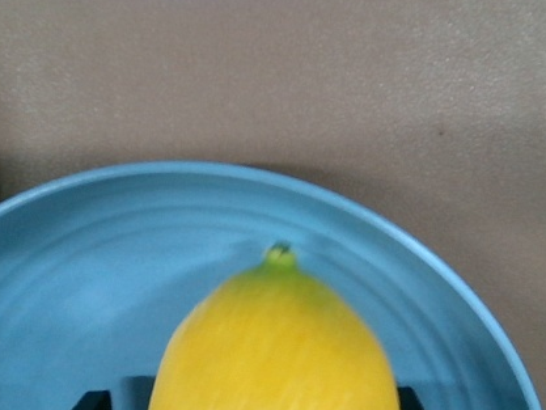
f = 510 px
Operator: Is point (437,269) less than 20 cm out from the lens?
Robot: yes
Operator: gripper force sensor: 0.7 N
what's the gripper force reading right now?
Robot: the gripper force sensor reads 0.7 N.
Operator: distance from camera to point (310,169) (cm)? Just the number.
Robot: 14.8
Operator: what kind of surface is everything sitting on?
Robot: a plain brownish surface
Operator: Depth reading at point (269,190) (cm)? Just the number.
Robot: 12.5
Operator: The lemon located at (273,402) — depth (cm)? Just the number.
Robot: 9.5
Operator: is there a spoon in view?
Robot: no, there's no spoon in view.
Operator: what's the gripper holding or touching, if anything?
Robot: it looks like the yellow fruit is between the gripper's dark fingers, but it's hard to tell if they're touching it.
